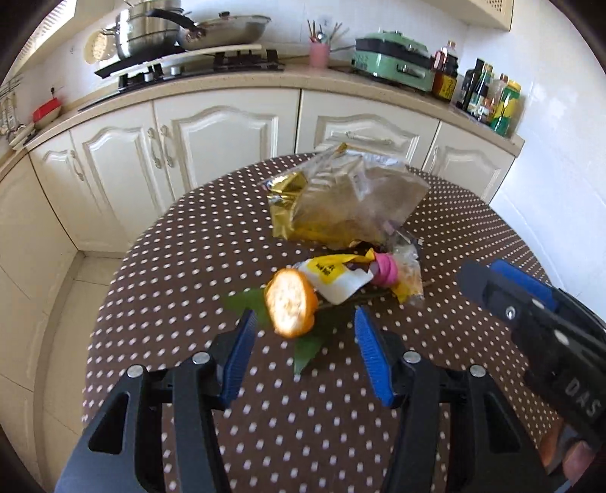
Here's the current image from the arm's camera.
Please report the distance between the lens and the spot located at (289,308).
0.135 m
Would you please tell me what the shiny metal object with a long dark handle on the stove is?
It is a frying pan with a lid.
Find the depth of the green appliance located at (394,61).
0.484 m
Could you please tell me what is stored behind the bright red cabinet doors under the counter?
The cabinet doors under the counter are actually cream-white rather than red, and they are closed, so their contents can't be seen.
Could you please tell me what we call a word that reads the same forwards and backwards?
A word that reads the same in both directions is called a palindrome.
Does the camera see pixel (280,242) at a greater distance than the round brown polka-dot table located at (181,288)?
yes
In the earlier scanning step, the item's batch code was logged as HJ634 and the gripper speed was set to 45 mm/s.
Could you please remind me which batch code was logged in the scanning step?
Batch code HJ634.
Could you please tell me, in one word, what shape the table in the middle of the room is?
Round.
